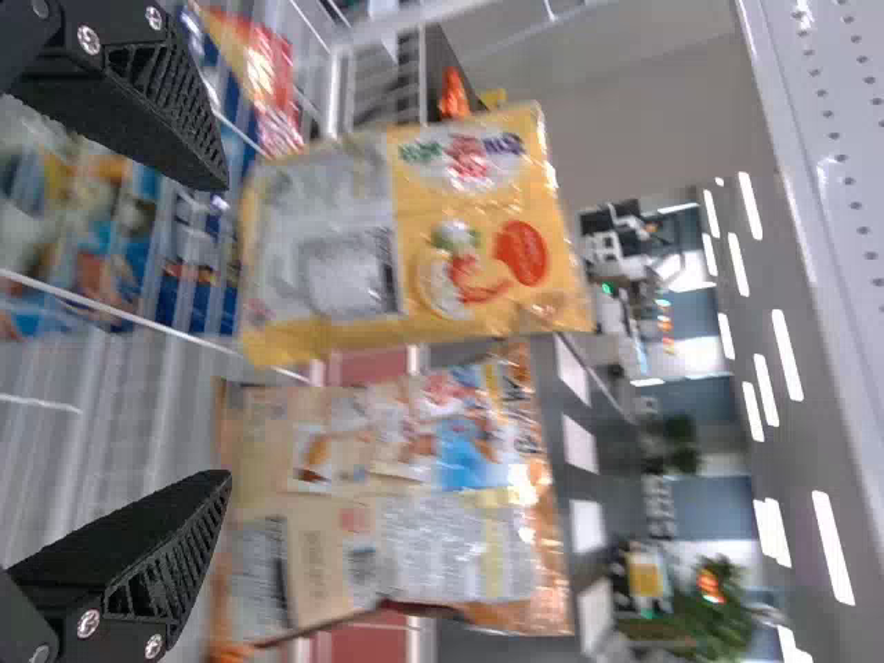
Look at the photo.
**What size is the snack bag at (401, 235) along its longest edge?
A) 22 centimetres B) 77 centimetres C) 145 centimetres D) 41 centimetres**
A

**Ignore everything else; how wide is the snack bag at (401, 235)?
A) 30 centimetres B) 15 centimetres C) 59 centimetres**
B

